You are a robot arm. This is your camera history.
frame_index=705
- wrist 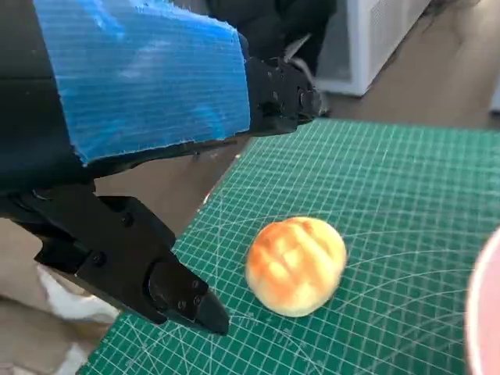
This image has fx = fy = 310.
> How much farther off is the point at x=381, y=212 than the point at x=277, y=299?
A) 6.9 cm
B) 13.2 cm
A) 6.9 cm
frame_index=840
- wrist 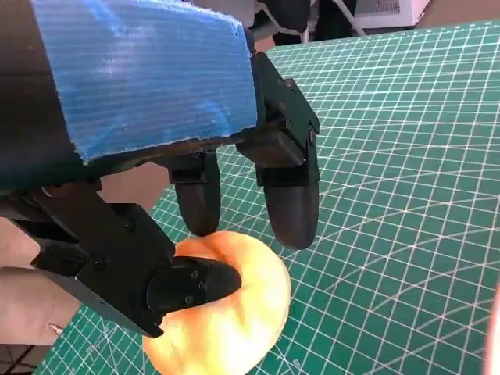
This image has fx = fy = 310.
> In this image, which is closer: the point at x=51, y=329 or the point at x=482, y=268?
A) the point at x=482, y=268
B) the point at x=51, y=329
A) the point at x=482, y=268
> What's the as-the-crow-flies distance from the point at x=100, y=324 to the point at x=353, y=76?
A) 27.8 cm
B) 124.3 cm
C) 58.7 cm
A) 27.8 cm
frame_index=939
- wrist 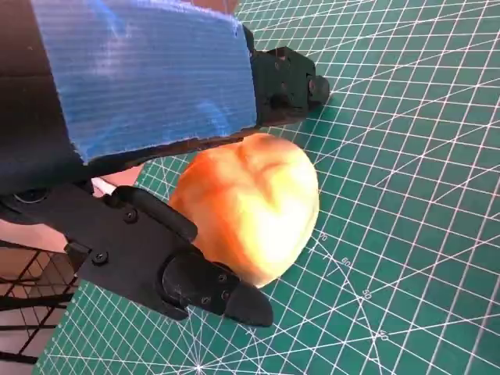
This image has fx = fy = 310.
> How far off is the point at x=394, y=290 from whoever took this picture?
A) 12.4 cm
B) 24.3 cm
A) 12.4 cm
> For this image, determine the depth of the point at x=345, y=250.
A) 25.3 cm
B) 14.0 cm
B) 14.0 cm
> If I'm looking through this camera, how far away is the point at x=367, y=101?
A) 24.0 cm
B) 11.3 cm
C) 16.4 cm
C) 16.4 cm
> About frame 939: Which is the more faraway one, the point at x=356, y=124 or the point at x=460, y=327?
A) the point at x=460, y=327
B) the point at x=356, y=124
B) the point at x=356, y=124
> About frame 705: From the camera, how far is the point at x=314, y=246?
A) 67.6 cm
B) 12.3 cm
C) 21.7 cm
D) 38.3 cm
C) 21.7 cm
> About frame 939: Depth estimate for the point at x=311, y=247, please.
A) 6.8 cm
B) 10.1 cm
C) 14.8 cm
C) 14.8 cm
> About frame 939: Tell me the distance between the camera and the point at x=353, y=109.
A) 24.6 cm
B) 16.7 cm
B) 16.7 cm
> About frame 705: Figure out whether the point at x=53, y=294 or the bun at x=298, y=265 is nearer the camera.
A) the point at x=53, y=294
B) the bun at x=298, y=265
B) the bun at x=298, y=265
